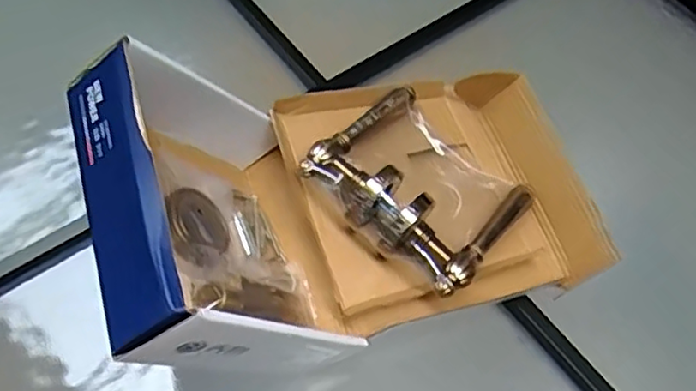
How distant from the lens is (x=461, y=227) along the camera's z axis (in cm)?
48.9

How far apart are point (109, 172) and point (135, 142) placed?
28 mm

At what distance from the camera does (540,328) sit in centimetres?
48.9

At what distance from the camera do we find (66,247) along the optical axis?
0.49m

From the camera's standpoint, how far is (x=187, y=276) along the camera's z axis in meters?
0.39

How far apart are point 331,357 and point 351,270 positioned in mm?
68

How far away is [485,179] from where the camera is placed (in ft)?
1.71

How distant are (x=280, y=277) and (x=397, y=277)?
0.280 feet

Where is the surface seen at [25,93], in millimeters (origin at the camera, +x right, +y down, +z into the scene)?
(-614, -195, 1240)

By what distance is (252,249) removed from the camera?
1.552 feet

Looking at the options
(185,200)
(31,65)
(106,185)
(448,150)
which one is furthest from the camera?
(31,65)

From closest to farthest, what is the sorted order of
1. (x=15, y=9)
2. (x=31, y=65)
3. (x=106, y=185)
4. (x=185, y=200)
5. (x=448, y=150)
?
(x=106, y=185), (x=185, y=200), (x=448, y=150), (x=15, y=9), (x=31, y=65)

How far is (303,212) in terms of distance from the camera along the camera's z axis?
0.48 metres

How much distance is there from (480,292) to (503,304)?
51 millimetres

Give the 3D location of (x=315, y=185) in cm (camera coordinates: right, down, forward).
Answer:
(-2.4, -0.7, 48.1)

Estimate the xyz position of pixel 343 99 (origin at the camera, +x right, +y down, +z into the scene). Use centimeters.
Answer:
(-0.4, -7.8, 53.1)

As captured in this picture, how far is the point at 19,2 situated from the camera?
1.05m

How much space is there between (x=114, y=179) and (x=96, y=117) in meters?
0.05

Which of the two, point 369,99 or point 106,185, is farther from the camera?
point 369,99

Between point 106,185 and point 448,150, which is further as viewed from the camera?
point 448,150

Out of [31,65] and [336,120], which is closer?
[336,120]

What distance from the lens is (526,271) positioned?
46.9cm

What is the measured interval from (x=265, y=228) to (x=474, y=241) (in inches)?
6.17
